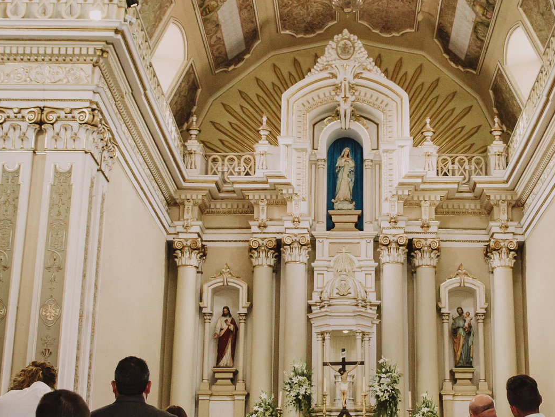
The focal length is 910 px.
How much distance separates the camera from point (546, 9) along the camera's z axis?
1209cm

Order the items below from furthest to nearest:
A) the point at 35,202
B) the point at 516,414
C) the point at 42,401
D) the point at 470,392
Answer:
1. the point at 470,392
2. the point at 35,202
3. the point at 516,414
4. the point at 42,401

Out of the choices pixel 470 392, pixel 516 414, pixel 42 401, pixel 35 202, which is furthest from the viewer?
pixel 470 392

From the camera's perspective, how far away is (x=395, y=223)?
1516cm

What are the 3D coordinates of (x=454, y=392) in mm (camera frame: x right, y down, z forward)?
(2892, 2996, 14572)

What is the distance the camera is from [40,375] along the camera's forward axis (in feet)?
15.2

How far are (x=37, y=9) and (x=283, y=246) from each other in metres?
6.40

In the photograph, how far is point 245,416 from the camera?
14666 mm

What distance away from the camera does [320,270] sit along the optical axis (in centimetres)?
1515

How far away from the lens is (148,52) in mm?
12575

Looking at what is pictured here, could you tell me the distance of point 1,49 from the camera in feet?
34.0

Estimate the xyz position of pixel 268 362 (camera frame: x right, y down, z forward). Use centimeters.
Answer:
(-14, 255, 1499)

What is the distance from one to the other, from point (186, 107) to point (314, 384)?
5.28m

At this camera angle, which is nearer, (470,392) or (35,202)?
(35,202)

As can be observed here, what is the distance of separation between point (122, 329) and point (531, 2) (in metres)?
7.15

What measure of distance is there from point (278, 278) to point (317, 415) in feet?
8.47

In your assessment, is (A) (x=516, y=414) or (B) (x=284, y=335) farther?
(B) (x=284, y=335)

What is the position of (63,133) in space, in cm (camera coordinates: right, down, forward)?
(-230, -81, 1008)

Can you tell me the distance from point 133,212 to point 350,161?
472 cm

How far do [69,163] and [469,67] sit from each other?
8.48 m

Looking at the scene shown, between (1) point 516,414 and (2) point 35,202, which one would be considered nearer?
(1) point 516,414

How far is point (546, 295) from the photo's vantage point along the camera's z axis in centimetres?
1290

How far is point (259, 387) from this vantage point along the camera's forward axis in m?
14.8
